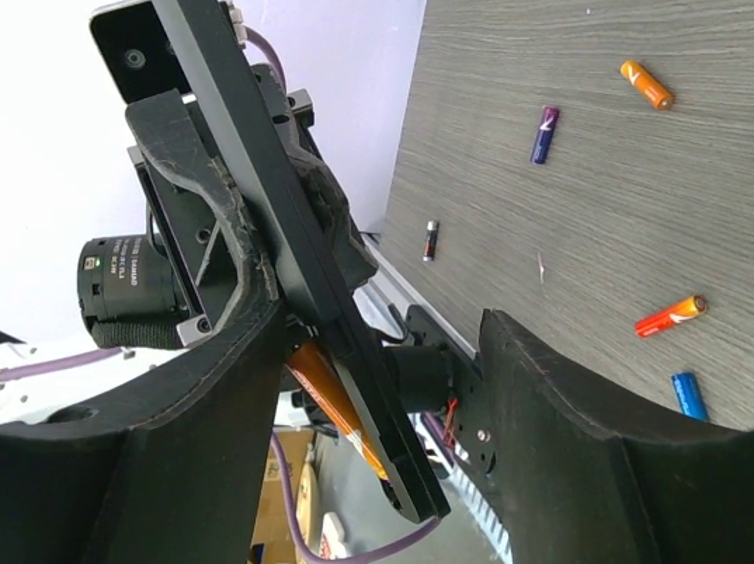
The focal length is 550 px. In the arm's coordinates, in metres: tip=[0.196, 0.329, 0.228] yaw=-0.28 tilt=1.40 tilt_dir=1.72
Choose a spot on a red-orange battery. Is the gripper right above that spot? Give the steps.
Red-orange battery: at (694, 306)
Where the gripper would land: (382, 316)
Gap right in the image ≈ -0.061 m (as if seen from straight overhead; perspective puts the point's pixel right of the landing spot)
Gap up in the image ≈ 0.022 m
Image right, in the arm's axes = (cos(yaw), sin(yaw)) = (cos(-0.28), sin(-0.28)) = (0.961, -0.276)
Image up, in the arm's axes = (-sin(yaw), cos(yaw)) = (0.276, 0.961)
Move = gap right × image right + gap up × image up = -0.061 × (0.961, -0.276) + 0.022 × (0.276, 0.961) = (-0.053, 0.038) m
Target = tip + move = (0.196, 0.329) + (-0.053, 0.038) = (0.143, 0.367) m
Length of the move = √((-0.053)² + 0.038²) = 0.065 m
Lined up (within 0.02 m)? 0.065 ≥ 0.02, so no
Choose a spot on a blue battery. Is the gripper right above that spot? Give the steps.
Blue battery: at (685, 383)
Where the gripper would land: (382, 316)
Gap right in the image ≈ -0.075 m (as if seen from straight overhead; perspective puts the point's pixel right of the landing spot)
Gap up in the image ≈ -0.016 m
Image right, in the arm's axes = (cos(yaw), sin(yaw)) = (cos(-0.28), sin(-0.28)) = (0.961, -0.276)
Image up, in the arm's axes = (-sin(yaw), cos(yaw)) = (0.276, 0.961)
Move = gap right × image right + gap up × image up = -0.075 × (0.961, -0.276) + (-0.016) × (0.276, 0.961) = (-0.076, 0.005) m
Target = tip + move = (0.196, 0.329) + (-0.076, 0.005) = (0.120, 0.334) m
Length of the move = √((-0.076)² + 0.005²) = 0.076 m
Lined up (within 0.02 m)? 0.076 ≥ 0.02, so no
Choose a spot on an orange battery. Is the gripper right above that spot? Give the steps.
Orange battery: at (640, 79)
Where the gripper would land: (382, 316)
Gap right in the image ≈ -0.074 m (as if seen from straight overhead; perspective puts the point's pixel right of the landing spot)
Gap up in the image ≈ 0.160 m
Image right, in the arm's axes = (cos(yaw), sin(yaw)) = (cos(-0.28), sin(-0.28)) = (0.961, -0.276)
Image up, in the arm's axes = (-sin(yaw), cos(yaw)) = (0.276, 0.961)
Move = gap right × image right + gap up × image up = -0.074 × (0.961, -0.276) + 0.160 × (0.276, 0.961) = (-0.027, 0.174) m
Target = tip + move = (0.196, 0.329) + (-0.027, 0.174) = (0.169, 0.503) m
Length of the move = √((-0.027)² + 0.174²) = 0.176 m
Lined up (within 0.02 m)? 0.176 ≥ 0.02, so no
